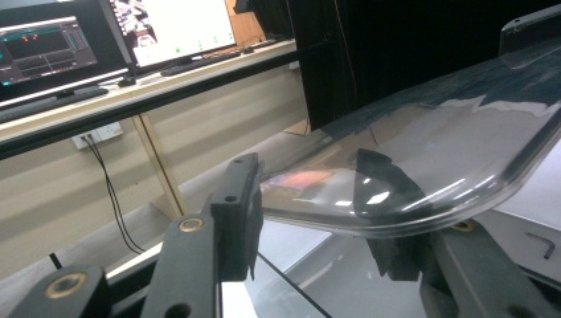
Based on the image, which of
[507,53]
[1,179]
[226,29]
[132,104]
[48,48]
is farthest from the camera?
[226,29]

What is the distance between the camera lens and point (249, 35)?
1.839 meters

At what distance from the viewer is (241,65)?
112.6cm

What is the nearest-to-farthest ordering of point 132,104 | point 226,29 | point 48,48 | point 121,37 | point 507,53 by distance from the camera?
point 507,53, point 132,104, point 48,48, point 121,37, point 226,29

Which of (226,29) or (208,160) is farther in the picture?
(226,29)

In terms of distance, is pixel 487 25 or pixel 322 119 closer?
pixel 487 25

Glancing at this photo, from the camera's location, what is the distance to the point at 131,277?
6.5 centimetres

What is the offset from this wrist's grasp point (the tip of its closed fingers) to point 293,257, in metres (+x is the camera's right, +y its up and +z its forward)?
(0.002, -0.085, 0.155)

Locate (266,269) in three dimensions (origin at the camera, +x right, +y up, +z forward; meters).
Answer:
(-0.013, -0.101, 0.262)

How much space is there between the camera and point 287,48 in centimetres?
147.5

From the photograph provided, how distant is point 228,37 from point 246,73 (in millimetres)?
746

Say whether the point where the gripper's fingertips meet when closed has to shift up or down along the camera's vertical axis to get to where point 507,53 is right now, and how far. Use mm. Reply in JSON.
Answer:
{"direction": "up", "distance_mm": 88}

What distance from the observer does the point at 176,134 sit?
1361mm

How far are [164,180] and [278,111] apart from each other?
75.2 cm

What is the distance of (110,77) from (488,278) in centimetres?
167.5

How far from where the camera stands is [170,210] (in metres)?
1.487

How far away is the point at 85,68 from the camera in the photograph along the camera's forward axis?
4.404 ft

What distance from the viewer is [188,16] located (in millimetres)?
1539

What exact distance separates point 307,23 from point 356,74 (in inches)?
13.30

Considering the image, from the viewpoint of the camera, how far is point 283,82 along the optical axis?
169.4 cm

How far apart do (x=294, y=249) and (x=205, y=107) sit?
125.6cm

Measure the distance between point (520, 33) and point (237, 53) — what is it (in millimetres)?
1580

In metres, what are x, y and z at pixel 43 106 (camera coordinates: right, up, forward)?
(-1.012, 0.224, 1.211)

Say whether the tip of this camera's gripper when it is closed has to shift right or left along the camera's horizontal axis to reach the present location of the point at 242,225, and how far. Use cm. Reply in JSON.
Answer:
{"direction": "left", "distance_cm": 1.9}

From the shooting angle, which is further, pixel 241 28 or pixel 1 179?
pixel 241 28

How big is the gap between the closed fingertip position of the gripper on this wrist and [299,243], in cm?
18.6

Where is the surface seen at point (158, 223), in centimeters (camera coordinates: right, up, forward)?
(-67.1, -34.9, 156.3)
